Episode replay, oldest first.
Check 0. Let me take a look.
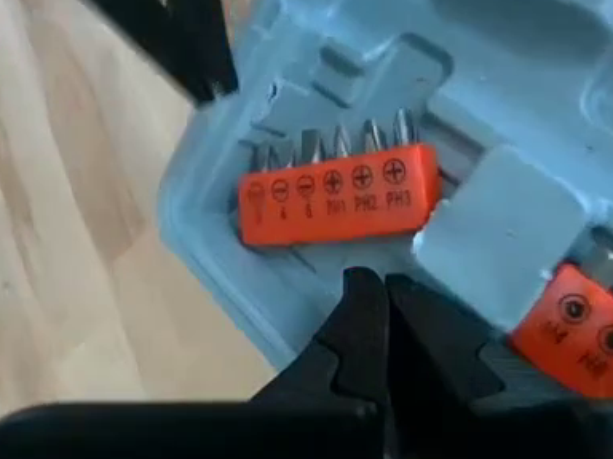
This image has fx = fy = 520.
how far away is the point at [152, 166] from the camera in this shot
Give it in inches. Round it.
7
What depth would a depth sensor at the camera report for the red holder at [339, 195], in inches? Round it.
4
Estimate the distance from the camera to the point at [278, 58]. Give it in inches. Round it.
5
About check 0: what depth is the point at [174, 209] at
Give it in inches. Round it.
5
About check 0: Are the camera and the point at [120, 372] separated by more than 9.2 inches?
no
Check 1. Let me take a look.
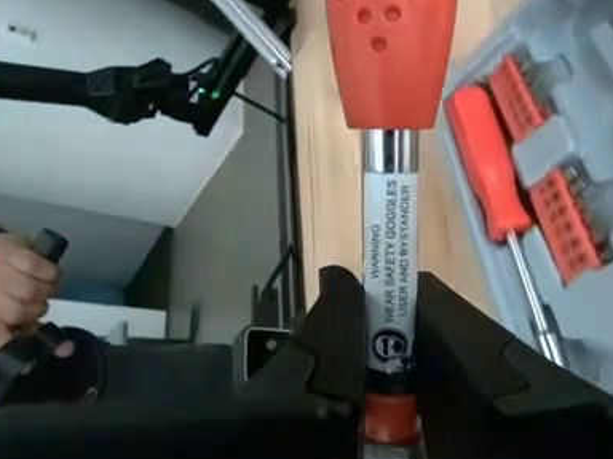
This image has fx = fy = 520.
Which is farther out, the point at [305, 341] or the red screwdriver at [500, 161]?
red screwdriver at [500, 161]
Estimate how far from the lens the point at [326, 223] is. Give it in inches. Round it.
17
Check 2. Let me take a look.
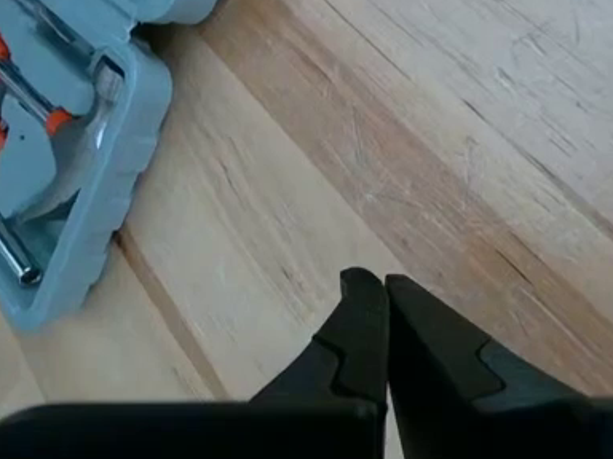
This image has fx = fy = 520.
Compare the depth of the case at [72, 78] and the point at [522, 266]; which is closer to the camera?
point at [522, 266]
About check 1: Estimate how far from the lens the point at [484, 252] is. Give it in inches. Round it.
9
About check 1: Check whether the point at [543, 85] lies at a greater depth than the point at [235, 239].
no
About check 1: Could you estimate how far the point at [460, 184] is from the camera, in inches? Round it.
10
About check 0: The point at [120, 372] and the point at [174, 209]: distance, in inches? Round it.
3
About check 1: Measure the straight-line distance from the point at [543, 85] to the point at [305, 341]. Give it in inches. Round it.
8
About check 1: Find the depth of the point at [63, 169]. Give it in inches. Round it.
119
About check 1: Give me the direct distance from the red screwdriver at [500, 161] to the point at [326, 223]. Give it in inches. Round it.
8
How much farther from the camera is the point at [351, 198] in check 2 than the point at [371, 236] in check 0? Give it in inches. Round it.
2
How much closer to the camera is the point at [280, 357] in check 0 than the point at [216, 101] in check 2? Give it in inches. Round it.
3
